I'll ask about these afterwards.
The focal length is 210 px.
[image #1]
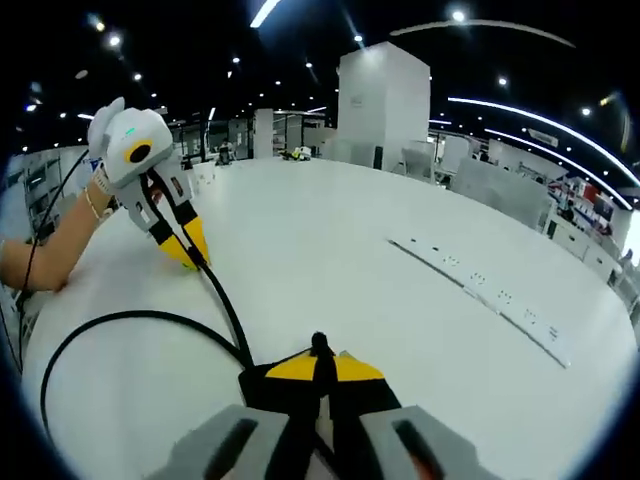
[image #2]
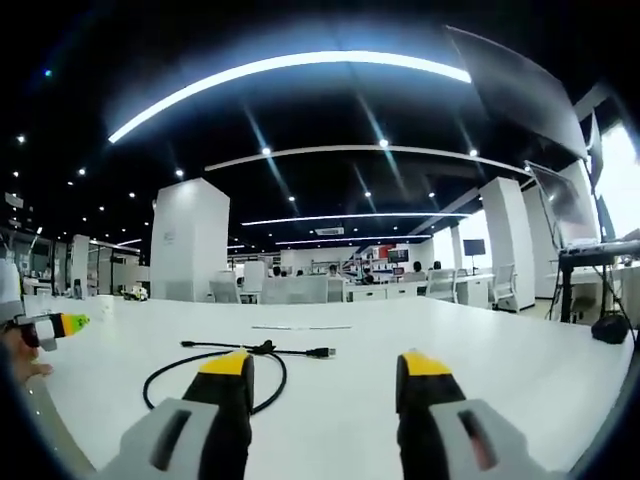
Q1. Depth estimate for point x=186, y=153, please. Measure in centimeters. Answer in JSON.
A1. {"answer_cm": 253.5}

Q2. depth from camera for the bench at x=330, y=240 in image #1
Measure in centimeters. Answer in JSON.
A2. {"answer_cm": 27.5}

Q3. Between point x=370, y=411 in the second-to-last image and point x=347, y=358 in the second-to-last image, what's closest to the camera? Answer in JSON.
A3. {"answer": "point x=370, y=411 in the second-to-last image"}

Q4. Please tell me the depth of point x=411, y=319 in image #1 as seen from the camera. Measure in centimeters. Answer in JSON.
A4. {"answer_cm": 15.8}

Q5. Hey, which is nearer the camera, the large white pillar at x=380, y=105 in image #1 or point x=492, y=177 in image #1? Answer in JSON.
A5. {"answer": "point x=492, y=177 in image #1"}

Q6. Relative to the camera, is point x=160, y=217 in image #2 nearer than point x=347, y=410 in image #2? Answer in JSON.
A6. {"answer": false}

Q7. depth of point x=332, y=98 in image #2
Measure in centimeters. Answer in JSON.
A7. {"answer_cm": 200.0}

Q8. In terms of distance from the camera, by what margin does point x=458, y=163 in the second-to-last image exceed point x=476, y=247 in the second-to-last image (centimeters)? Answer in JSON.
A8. {"answer_cm": 142.3}

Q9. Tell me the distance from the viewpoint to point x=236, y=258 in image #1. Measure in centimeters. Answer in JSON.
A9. {"answer_cm": 22.9}

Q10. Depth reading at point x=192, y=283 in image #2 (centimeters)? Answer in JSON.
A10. {"answer_cm": 259.6}

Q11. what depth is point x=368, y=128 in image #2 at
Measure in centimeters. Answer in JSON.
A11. {"answer_cm": 254.2}

